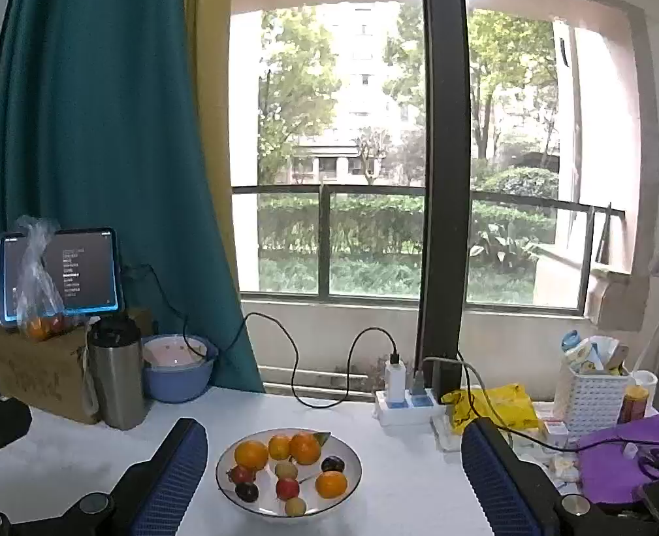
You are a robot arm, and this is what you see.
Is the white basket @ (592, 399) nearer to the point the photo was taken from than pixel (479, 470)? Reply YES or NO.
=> NO.
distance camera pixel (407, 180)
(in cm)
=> 197.1
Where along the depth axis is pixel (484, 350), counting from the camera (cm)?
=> 202.8
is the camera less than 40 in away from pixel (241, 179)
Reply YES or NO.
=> NO.
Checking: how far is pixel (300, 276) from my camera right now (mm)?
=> 2272
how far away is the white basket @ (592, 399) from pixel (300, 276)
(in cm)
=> 188.9
